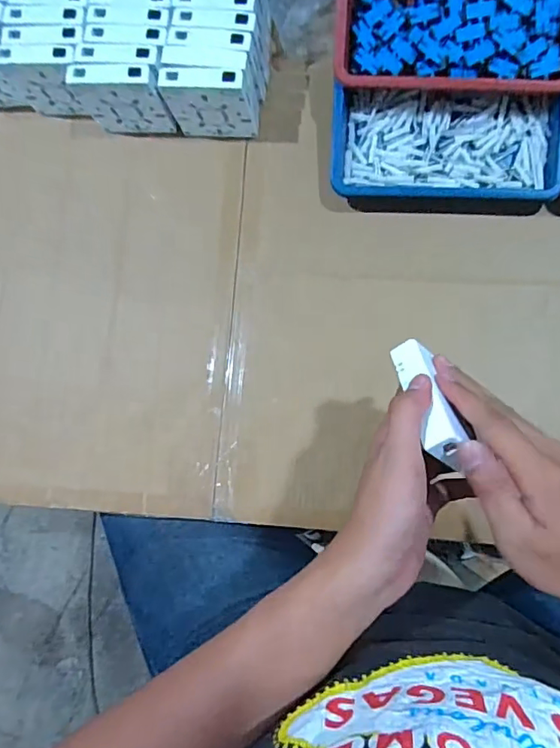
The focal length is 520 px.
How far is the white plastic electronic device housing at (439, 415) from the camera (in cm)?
35.1
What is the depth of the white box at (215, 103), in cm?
54.7
